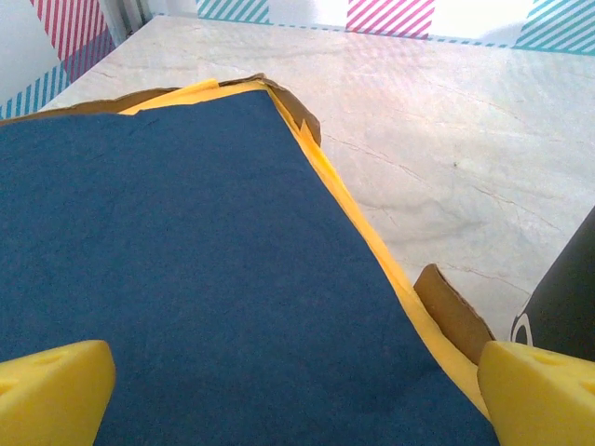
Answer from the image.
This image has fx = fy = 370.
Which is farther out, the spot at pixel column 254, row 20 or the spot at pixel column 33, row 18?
spot at pixel column 254, row 20
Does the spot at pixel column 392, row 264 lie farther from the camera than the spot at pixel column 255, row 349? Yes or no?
yes
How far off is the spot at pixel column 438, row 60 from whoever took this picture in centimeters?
33.6
